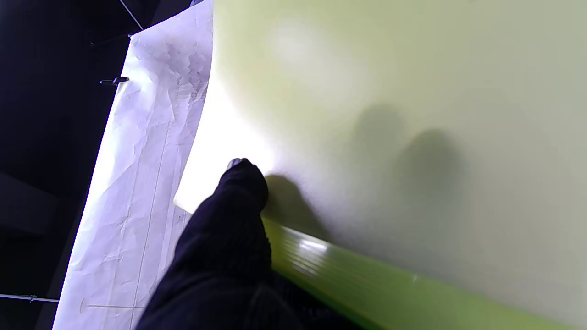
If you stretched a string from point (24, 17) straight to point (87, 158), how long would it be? about 1.12m
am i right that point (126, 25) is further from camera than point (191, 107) yes
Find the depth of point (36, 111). about 1.84m
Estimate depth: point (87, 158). about 2.08m
